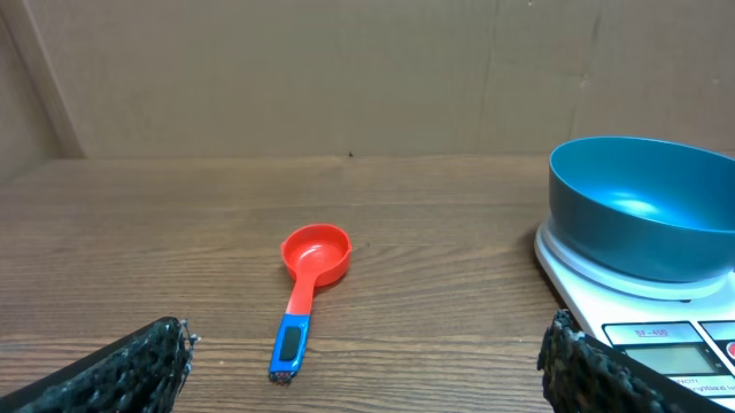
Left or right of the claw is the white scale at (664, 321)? right
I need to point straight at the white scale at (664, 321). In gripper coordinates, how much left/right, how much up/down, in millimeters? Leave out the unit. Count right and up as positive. (221, -126)
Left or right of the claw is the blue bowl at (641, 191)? right
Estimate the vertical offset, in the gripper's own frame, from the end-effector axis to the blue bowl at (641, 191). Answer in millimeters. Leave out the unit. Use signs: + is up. -78
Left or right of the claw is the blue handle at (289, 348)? left
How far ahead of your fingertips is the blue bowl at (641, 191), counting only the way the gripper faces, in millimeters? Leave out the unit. 275
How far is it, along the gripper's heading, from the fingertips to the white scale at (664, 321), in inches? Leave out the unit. 5.5
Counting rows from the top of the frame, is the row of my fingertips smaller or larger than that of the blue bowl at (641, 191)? larger
